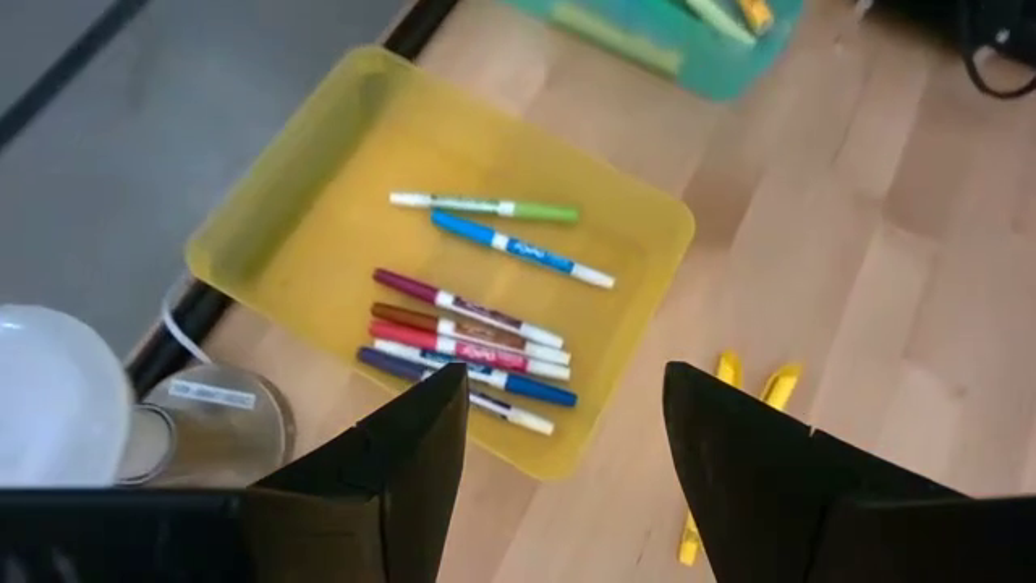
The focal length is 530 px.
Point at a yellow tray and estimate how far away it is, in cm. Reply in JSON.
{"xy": [309, 195], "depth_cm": 37.6}
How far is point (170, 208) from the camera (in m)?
1.20
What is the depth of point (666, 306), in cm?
37.3
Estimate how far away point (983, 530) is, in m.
0.04
